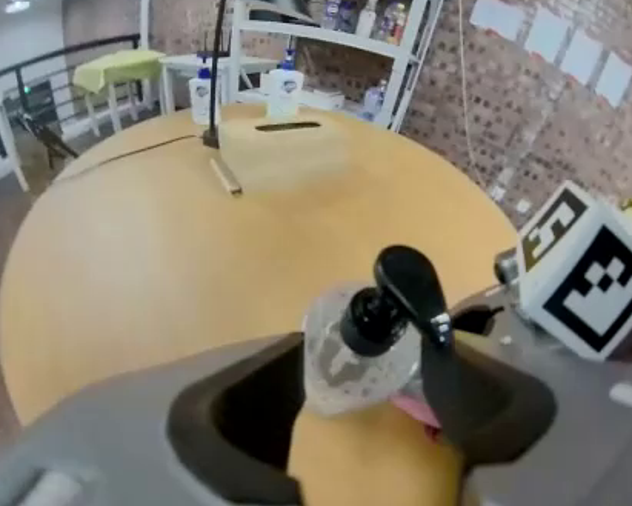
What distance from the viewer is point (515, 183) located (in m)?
1.131

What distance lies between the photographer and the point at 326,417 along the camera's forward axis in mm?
186

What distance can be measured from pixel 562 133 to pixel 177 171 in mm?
1815

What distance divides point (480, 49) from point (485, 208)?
1166 mm

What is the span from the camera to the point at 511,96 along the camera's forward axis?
835 mm

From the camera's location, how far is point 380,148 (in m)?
0.554

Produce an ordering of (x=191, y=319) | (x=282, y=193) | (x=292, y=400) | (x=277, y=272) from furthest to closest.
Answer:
(x=282, y=193)
(x=277, y=272)
(x=191, y=319)
(x=292, y=400)

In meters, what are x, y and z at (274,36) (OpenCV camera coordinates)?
(-0.369, -1.546, 1.265)

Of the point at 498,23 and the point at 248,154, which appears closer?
the point at 248,154

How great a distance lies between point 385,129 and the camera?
2.168ft

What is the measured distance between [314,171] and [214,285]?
0.261m

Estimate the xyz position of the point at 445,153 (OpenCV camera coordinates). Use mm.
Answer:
(833, -644, 1264)

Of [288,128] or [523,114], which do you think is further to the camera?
[523,114]

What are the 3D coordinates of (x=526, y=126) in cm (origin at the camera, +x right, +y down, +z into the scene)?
(122.5, -72.0, 89.1)

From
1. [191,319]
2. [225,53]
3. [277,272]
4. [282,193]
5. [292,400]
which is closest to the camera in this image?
[292,400]

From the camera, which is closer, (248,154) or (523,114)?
(248,154)

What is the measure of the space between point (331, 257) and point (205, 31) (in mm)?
2432

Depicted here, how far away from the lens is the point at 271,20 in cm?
80.2

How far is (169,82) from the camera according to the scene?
4.583 ft

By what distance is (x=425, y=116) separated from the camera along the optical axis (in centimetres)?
118.1

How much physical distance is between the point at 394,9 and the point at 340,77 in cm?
69.2

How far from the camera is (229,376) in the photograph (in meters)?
0.078

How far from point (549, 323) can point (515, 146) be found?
158.2 cm
